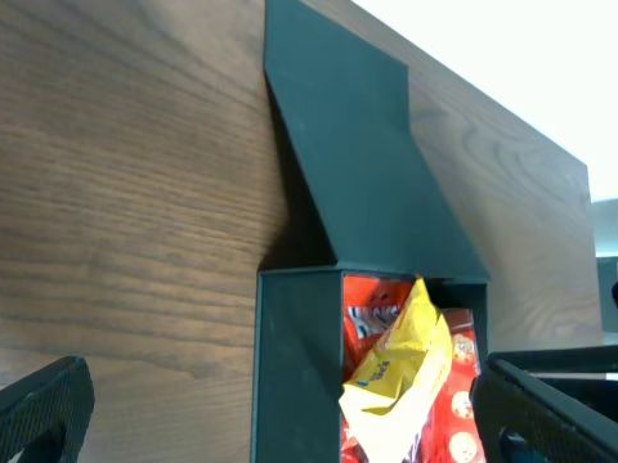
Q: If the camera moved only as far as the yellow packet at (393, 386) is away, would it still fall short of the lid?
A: Yes
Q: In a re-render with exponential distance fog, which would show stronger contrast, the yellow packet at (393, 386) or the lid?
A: The yellow packet
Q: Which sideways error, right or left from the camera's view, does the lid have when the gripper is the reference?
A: Right
